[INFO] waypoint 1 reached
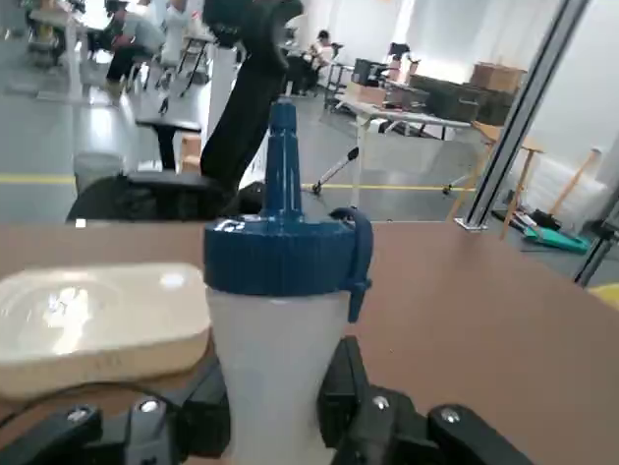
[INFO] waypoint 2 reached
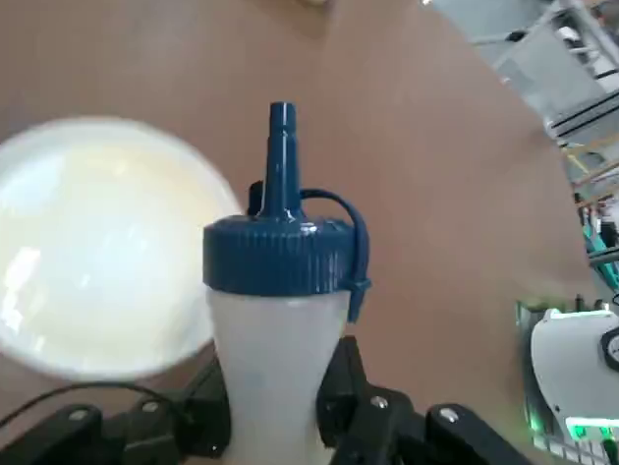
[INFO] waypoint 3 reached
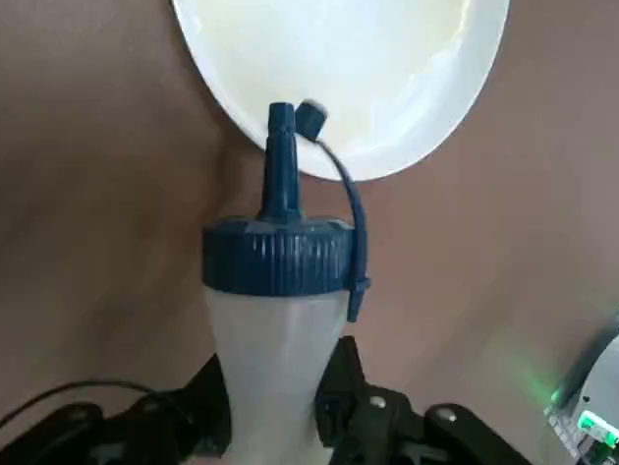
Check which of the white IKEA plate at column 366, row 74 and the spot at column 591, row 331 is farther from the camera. spot at column 591, row 331
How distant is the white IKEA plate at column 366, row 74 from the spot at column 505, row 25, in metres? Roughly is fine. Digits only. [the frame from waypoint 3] 0.1
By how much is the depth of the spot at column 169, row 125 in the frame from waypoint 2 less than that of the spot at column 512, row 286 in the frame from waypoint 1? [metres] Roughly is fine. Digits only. 0.4
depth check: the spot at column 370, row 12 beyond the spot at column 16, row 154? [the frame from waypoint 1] yes
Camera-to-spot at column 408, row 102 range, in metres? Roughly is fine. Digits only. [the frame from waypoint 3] 0.2
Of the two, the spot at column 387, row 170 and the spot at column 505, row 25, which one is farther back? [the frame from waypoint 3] spot at column 505, row 25
